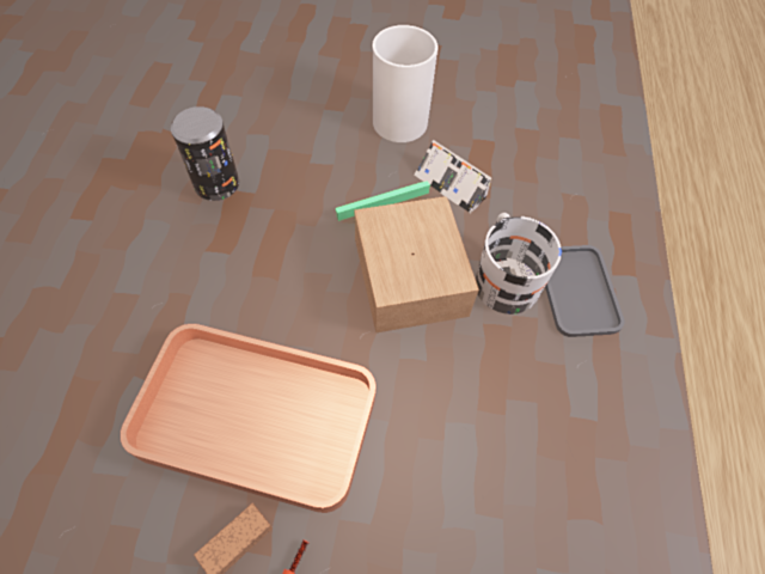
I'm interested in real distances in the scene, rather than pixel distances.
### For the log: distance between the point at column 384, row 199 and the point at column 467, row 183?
123 mm

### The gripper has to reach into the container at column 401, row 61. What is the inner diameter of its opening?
85 mm

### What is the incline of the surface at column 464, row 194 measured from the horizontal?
50 deg

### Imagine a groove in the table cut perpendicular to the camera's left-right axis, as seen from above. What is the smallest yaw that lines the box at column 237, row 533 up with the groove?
45 deg

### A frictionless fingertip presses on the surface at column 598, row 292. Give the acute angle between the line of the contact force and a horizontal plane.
90 deg

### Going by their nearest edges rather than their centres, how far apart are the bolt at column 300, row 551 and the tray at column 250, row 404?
30 mm

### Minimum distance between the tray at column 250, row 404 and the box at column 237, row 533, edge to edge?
12 mm

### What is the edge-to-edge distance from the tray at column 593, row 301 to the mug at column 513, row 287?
8 mm

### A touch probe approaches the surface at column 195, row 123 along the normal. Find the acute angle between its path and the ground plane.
90 deg

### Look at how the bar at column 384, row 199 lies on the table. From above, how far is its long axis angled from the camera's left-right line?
22 deg

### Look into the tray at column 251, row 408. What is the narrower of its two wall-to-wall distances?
148 mm

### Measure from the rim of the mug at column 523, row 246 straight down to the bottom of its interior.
87 mm

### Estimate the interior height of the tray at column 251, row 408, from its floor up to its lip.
30 mm

